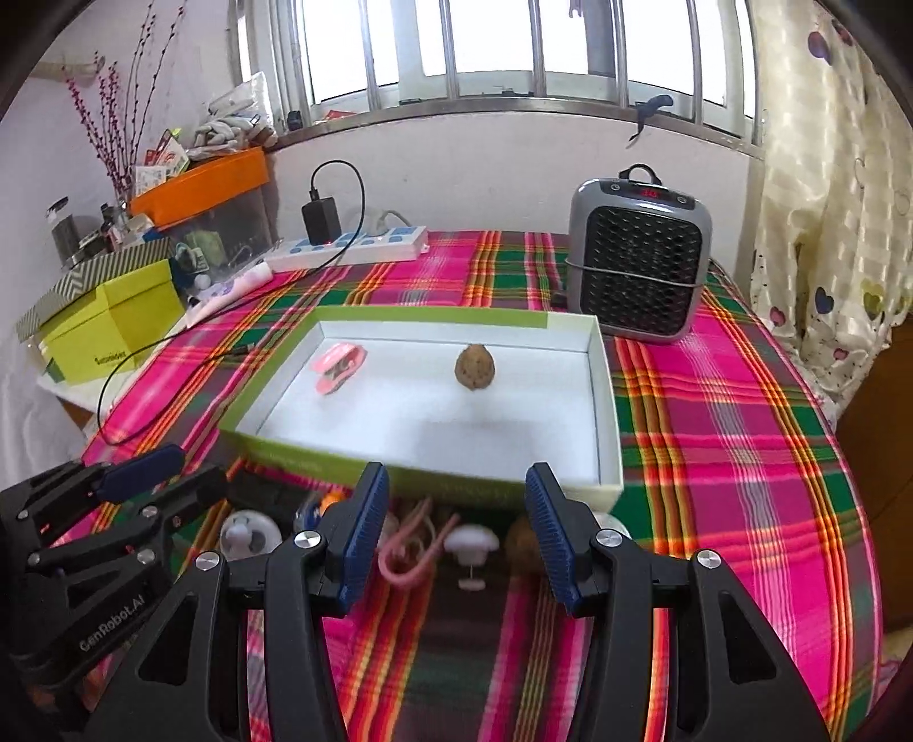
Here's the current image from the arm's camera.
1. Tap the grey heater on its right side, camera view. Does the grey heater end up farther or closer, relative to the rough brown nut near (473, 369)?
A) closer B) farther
A
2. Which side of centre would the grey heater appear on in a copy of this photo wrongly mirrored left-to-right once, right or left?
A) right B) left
B
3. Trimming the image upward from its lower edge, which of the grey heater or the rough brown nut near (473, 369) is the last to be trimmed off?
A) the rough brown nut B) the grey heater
B
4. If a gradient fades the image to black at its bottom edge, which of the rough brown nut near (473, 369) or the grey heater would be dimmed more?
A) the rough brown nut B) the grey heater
A
